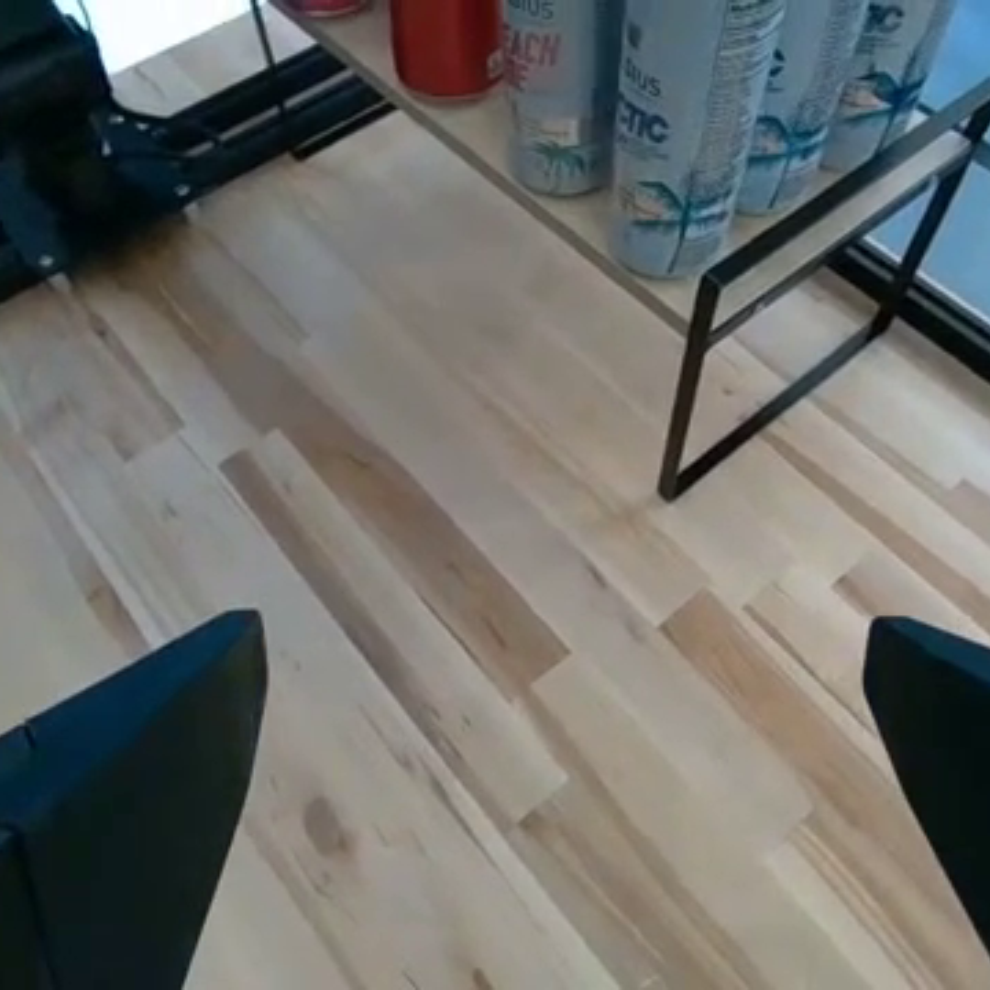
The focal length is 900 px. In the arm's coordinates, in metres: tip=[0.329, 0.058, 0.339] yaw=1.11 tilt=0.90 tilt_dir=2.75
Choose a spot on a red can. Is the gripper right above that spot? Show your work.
Red can: at (460, 81)
Spot straight below the gripper: (592, 928)
Gap right in the picture ≈ -0.053 m
Gap up in the picture ≈ 0.391 m
Picture right, in the arm's axes = (cos(yaw), sin(yaw)) = (cos(1.11), sin(1.11)) = (0.445, 0.896)
Picture up, in the arm's axes = (-sin(yaw), cos(yaw)) = (-0.896, 0.445)
Move = gap right * picture right + gap up * picture up = -0.053 * (0.445, 0.896) + 0.391 * (-0.896, 0.445) = (-0.374, 0.127) m
Target = tip + move = (0.329, 0.058) + (-0.374, 0.127) = (-0.045, 0.185) m
Distance to move = sqrt((-0.374)^2 + 0.127^2) = 0.395 m
Lined up (within 0.02 m)? 0.395 >= 0.02, so no
